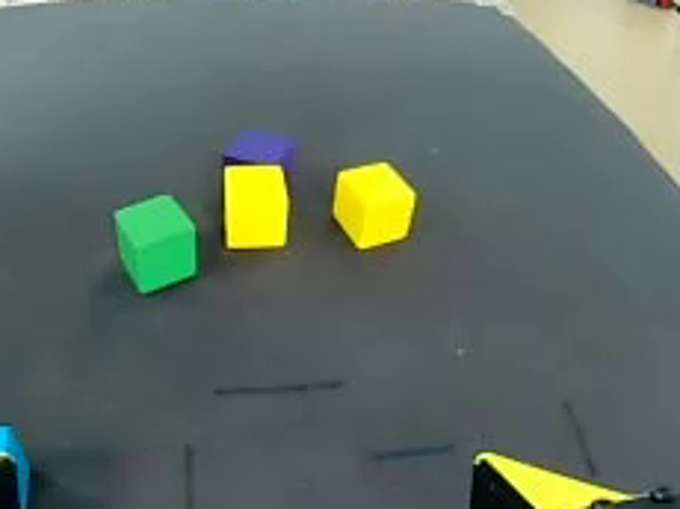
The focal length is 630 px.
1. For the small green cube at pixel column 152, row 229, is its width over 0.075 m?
No.
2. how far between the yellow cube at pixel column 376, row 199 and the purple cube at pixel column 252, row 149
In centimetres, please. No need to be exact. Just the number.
8
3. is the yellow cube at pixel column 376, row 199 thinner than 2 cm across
No.
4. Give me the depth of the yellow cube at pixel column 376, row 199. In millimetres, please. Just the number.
308
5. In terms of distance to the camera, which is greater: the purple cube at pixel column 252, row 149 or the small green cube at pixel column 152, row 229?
purple cube
